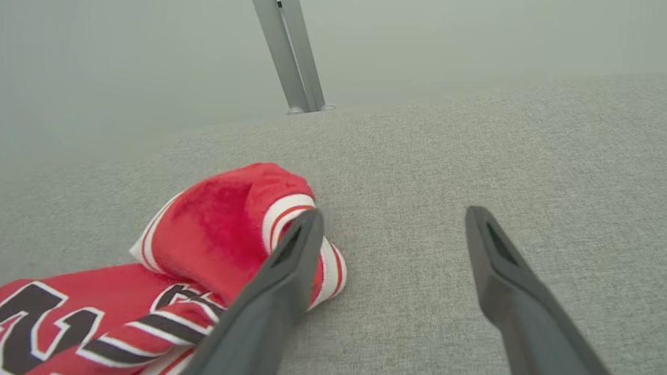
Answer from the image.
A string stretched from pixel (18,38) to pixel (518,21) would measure 0.905m.
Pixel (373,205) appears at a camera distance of 0.257m.
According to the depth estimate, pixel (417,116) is 0.359m from the camera.
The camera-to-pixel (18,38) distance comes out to 0.721m.
